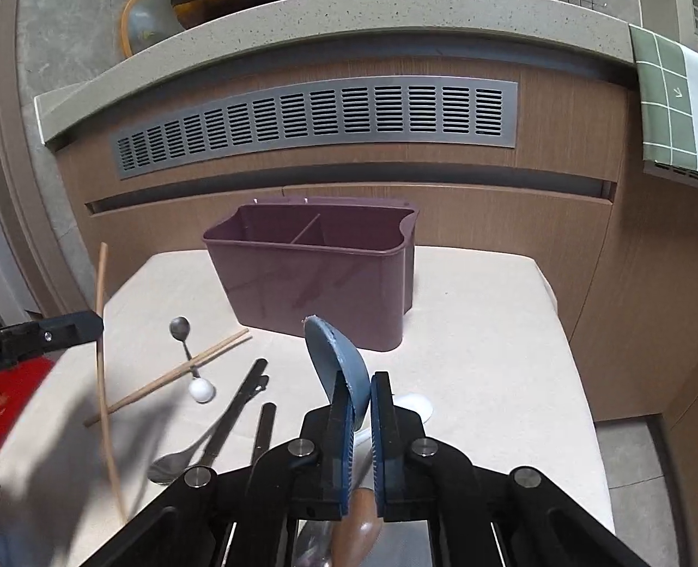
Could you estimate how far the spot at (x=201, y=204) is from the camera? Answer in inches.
18.0 inches.
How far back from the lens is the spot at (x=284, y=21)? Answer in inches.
10.9 inches.
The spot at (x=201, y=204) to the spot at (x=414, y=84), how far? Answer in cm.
33.6 centimetres.
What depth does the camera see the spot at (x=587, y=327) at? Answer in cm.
43.6 centimetres.
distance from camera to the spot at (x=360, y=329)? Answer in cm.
28.2 centimetres.
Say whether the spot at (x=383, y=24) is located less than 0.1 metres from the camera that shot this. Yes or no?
No.
